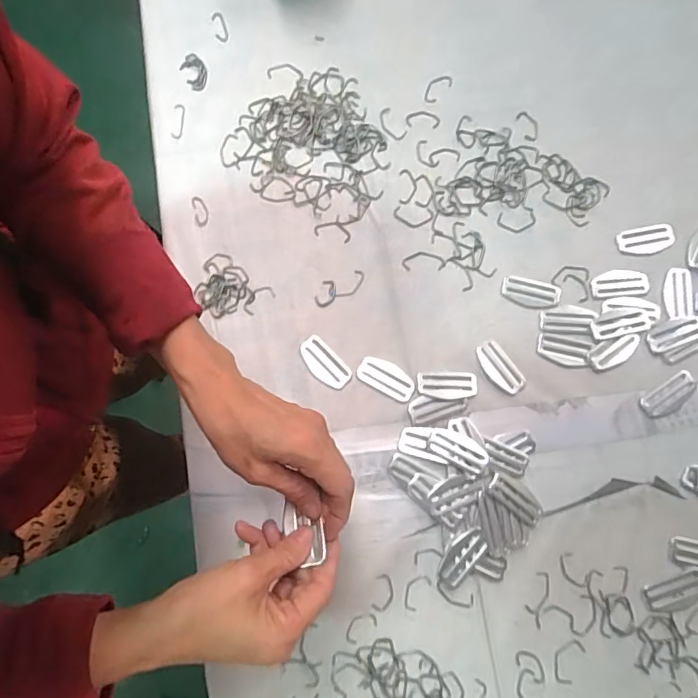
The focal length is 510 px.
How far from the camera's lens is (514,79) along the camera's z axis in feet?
1.90

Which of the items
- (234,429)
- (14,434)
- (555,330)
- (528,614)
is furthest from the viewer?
(555,330)

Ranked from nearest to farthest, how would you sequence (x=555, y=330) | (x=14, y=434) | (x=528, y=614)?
(x=14, y=434), (x=528, y=614), (x=555, y=330)

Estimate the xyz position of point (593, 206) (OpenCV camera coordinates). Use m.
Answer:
(0.262, -0.152, 0.544)

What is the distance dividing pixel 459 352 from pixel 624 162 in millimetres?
278

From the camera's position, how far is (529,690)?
0.45 m

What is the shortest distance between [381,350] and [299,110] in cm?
29.0

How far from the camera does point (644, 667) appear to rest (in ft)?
1.50

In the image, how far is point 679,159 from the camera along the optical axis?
54.6 cm

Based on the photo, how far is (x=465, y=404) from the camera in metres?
0.51

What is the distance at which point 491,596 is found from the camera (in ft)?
1.54

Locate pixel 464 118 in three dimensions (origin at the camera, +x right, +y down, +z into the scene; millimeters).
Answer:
(129, -257, 568)

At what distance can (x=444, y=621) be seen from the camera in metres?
0.47

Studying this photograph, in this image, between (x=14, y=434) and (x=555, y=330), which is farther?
(x=555, y=330)

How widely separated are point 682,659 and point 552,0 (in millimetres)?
701

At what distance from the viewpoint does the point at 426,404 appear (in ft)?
1.65

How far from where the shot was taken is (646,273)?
532 millimetres

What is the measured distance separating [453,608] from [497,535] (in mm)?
77

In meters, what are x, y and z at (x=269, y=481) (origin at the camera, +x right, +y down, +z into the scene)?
(-0.052, 0.087, 0.333)

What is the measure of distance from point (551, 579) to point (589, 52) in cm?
57.0

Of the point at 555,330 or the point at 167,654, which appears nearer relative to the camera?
the point at 167,654

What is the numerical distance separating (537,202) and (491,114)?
0.11m
